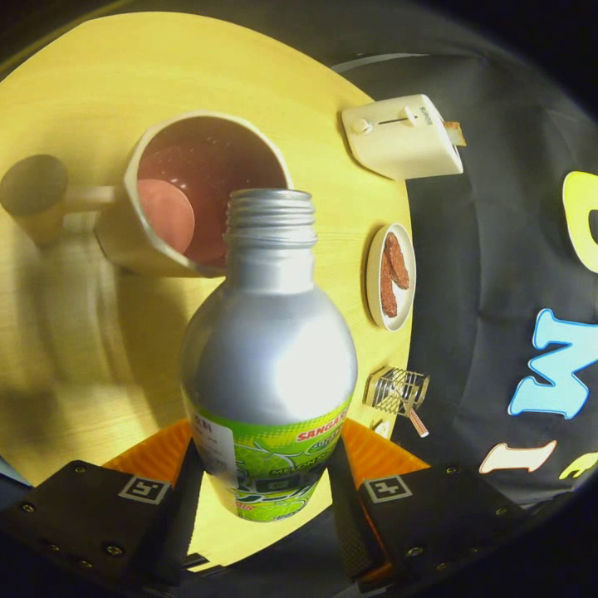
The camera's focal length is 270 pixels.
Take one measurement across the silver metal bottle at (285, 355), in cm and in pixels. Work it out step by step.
Physical size: about 5.7 cm
Edges: (182, 355), (355, 355)
Size in the image = 355 - 182 = 173 px
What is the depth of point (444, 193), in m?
0.505
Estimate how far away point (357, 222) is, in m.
0.360
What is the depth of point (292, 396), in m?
0.074
